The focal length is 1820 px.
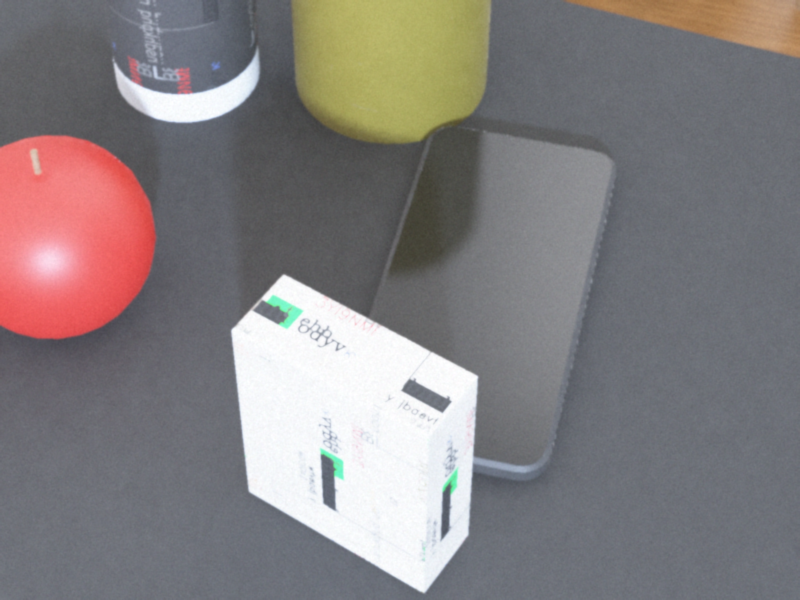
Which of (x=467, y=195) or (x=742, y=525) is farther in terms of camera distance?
(x=467, y=195)

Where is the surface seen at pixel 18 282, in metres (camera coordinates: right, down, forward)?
(-0.131, -0.006, 0.623)

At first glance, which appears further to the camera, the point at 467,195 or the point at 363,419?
the point at 467,195

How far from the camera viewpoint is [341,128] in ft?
2.406

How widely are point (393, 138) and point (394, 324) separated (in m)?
0.100

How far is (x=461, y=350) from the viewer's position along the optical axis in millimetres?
655

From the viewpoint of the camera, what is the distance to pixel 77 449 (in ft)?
2.090

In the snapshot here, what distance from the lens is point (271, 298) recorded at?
56.4 centimetres

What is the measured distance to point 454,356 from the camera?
25.73 inches

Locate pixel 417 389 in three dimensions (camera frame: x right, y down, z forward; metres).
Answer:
(0.005, 0.027, 0.541)

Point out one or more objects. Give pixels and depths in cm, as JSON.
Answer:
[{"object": "box", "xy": [356, 430], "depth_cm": 55.3}]

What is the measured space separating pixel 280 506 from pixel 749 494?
0.161 metres

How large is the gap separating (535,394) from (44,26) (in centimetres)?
28.3

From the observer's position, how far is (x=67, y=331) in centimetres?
64.3

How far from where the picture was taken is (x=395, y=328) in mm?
662

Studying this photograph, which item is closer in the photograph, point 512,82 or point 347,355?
point 347,355

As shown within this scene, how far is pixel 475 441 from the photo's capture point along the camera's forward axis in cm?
63.0

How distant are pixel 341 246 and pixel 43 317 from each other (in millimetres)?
123
